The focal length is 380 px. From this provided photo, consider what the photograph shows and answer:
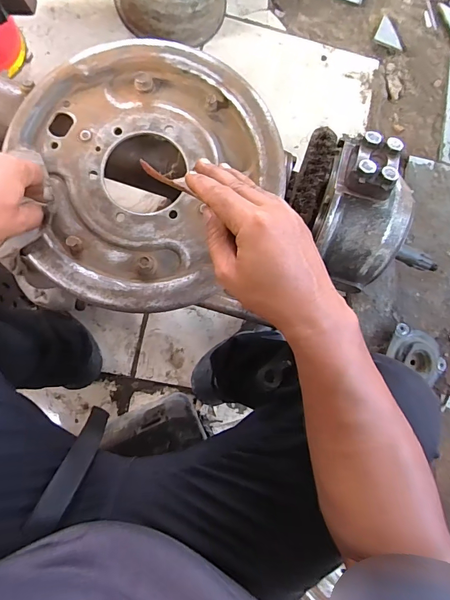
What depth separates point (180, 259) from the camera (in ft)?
1.357

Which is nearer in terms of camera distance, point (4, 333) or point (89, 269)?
point (89, 269)

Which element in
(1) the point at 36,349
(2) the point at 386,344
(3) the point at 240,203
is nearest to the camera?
(3) the point at 240,203

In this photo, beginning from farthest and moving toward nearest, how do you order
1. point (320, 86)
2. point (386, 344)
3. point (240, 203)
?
point (320, 86) → point (386, 344) → point (240, 203)

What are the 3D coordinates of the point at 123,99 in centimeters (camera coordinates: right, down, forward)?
(-11.6, -22.8, 42.9)

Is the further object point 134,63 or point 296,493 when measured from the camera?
point 134,63

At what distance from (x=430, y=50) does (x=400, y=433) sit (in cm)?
95.9

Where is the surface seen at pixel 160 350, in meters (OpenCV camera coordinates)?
(-0.131, 0.101, 0.766)

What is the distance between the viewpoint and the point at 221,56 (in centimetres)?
79.4

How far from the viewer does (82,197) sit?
41.5cm

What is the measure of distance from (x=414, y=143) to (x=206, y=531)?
2.888 feet

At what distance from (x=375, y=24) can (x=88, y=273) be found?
903 mm

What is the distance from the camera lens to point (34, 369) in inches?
21.49

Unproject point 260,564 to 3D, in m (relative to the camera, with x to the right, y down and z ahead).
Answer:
(0.034, 0.250, 0.365)

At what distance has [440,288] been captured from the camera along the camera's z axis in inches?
32.58

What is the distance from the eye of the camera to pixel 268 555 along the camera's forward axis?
367 millimetres

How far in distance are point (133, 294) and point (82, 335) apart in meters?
0.291

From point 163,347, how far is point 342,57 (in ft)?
2.458

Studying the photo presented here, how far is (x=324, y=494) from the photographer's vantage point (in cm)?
31.2

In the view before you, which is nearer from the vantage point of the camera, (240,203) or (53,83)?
(240,203)

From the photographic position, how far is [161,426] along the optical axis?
1.792ft

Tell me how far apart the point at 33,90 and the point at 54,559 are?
1.507ft

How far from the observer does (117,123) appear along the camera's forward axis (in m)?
0.424
